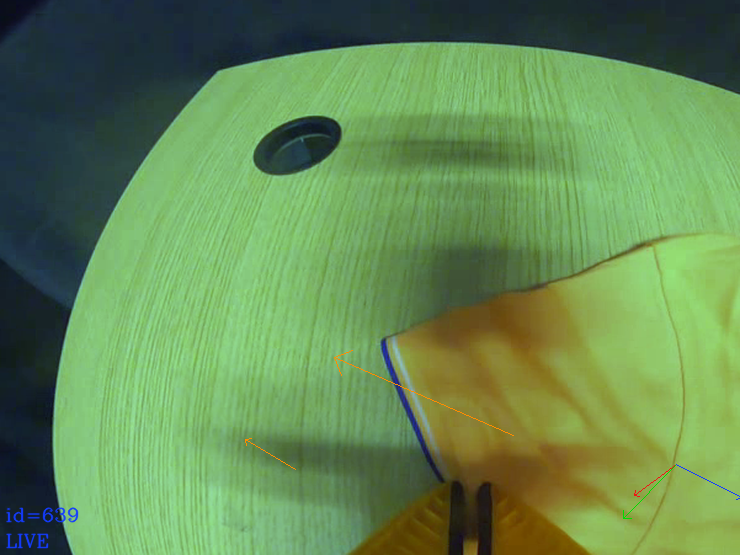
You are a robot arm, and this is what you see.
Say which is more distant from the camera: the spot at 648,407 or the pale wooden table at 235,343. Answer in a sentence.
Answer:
Comparing the spot at 648,407 with the pale wooden table at 235,343, the object at greater depth is the pale wooden table at 235,343.
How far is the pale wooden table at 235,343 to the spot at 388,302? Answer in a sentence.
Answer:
Going straight from the pale wooden table at 235,343 to the spot at 388,302 covers 79 mm.
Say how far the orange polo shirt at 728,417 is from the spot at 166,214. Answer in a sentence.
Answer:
The actual distance between the orange polo shirt at 728,417 and the spot at 166,214 is close to 354 mm.
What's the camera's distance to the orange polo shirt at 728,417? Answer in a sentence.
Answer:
From where the picture was taken, the orange polo shirt at 728,417 is about 113 mm away.
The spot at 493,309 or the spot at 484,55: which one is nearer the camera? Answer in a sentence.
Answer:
Of the spot at 493,309 and the spot at 484,55, the lower depth value goes to the spot at 493,309.
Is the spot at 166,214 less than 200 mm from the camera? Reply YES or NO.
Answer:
NO
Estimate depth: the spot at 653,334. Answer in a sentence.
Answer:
The depth of the spot at 653,334 is 140 mm.
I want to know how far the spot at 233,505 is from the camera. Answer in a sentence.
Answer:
The spot at 233,505 sits 146 mm from the camera.
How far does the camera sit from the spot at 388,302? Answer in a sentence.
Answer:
The z-distance from the camera to the spot at 388,302 is 175 mm.
